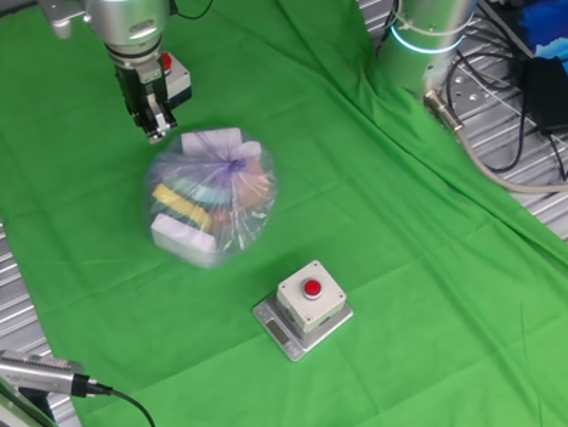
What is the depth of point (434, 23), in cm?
102.2
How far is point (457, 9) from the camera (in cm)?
99.6
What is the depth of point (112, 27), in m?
0.716
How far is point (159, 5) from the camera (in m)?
0.717
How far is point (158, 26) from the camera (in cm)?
73.8
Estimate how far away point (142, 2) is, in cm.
69.6
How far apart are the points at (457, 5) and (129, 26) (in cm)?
52.6
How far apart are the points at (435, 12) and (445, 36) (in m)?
0.059
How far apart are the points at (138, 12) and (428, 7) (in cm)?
49.9
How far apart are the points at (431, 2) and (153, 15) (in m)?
0.473
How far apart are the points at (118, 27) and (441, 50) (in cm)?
58.2
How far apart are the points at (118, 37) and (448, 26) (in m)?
0.549
